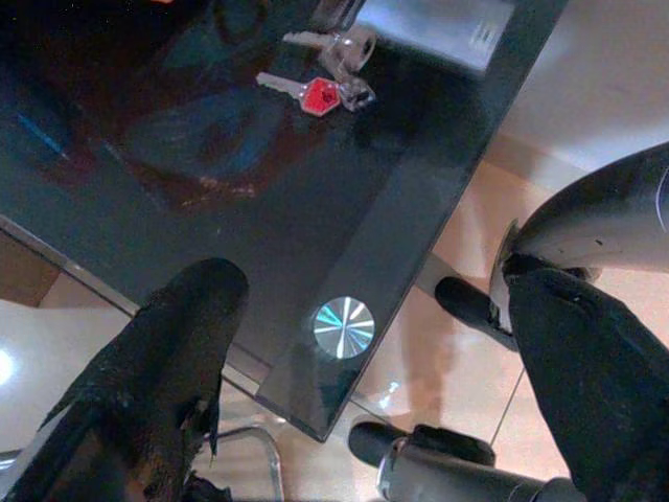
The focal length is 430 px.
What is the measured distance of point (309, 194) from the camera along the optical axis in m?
0.23

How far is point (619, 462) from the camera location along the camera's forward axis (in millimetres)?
64

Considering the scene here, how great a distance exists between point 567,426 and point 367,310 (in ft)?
0.44

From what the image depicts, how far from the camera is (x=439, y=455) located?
365mm

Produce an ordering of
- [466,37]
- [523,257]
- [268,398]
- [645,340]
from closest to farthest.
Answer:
1. [645,340]
2. [268,398]
3. [466,37]
4. [523,257]

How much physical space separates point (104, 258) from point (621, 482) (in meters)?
0.23

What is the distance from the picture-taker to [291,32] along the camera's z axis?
24.8 cm

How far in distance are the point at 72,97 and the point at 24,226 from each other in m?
0.08

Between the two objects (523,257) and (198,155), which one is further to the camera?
(523,257)

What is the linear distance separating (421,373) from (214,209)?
568 millimetres

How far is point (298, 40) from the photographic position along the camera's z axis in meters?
0.25

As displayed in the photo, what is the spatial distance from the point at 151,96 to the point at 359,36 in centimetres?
12.4

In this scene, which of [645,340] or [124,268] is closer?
[645,340]

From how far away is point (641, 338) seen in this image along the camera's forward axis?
6.8 cm

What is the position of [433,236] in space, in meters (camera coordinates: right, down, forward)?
(0.049, -0.008, 0.219)

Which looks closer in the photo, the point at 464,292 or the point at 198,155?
the point at 198,155

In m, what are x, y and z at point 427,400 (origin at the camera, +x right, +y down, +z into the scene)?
(0.146, 0.240, 0.695)

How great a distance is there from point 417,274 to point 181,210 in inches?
5.00

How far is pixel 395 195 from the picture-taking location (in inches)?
8.81

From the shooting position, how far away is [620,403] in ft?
0.21

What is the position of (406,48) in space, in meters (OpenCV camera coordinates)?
(0.039, -0.117, 0.243)

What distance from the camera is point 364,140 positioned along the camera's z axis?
23.1 cm

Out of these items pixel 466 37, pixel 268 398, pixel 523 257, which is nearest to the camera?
pixel 268 398
